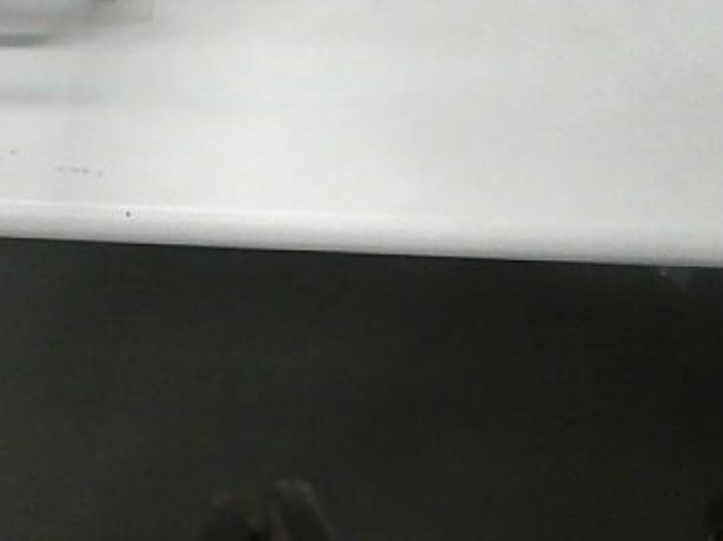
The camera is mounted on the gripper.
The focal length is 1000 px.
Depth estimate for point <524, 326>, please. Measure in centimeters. About 116.0 centimeters.
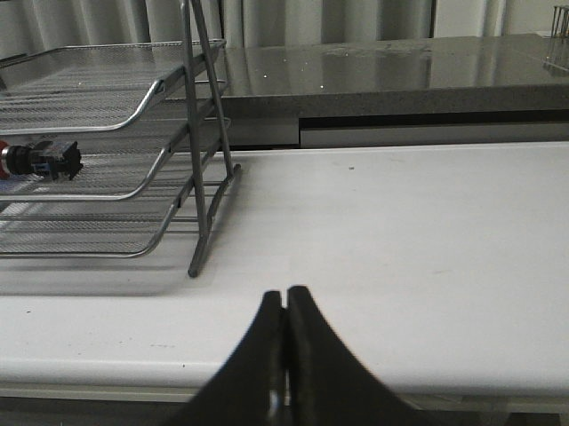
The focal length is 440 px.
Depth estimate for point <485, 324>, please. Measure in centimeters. About 36.5 centimeters.
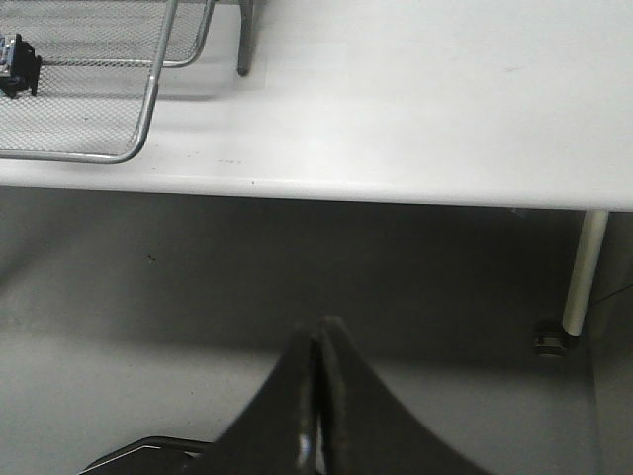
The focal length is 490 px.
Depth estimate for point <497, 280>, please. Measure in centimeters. About 107.9 centimeters.
